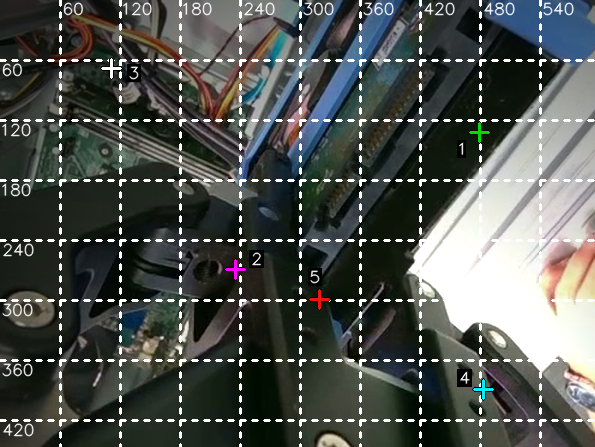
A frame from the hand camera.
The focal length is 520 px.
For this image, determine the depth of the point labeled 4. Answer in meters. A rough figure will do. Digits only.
0.09
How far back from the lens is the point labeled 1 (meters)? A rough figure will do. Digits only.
0.11
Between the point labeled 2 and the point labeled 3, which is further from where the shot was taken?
point labeled 3
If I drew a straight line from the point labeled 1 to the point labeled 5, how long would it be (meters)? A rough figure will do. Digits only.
0.05
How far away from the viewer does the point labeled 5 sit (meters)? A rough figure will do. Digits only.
0.09
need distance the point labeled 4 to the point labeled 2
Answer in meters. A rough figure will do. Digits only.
0.05
